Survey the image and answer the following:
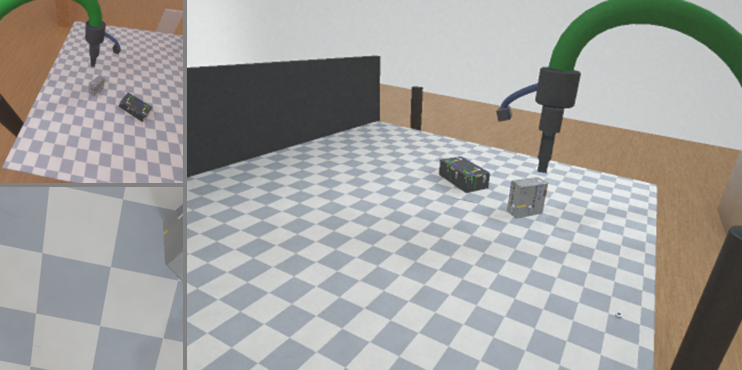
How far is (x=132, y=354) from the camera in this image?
0.823 feet

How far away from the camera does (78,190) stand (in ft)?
0.695

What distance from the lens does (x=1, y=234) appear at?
23.2 cm

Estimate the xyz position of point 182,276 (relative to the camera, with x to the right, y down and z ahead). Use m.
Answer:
(0.038, -0.001, 0.141)

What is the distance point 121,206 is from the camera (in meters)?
0.211

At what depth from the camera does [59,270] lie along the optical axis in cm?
23.5

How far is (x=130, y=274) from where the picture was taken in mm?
227

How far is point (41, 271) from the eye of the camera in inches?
9.36

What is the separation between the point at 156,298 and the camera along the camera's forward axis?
0.756 feet

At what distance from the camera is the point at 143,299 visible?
0.233 meters
